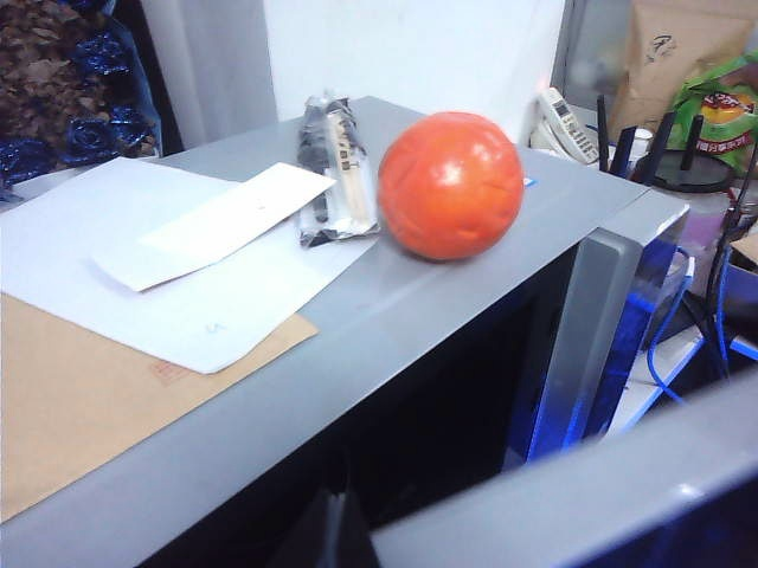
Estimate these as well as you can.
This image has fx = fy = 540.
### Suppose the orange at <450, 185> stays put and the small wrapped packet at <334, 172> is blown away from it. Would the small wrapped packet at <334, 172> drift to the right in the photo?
no

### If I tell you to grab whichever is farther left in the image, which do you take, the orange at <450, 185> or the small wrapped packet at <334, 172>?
the small wrapped packet

